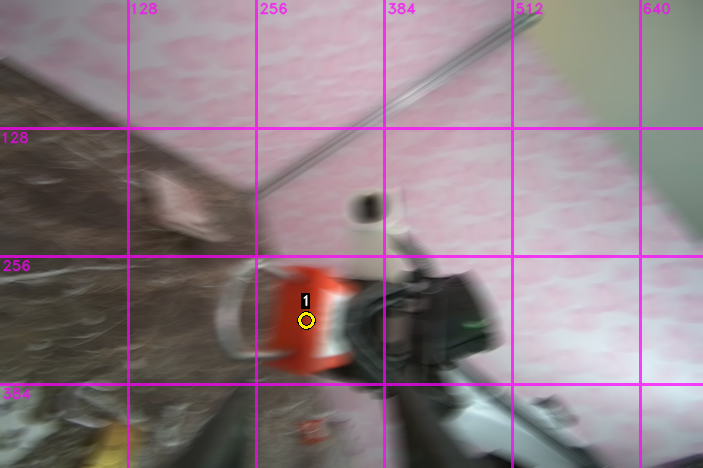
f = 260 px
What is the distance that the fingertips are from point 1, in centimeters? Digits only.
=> 2.2
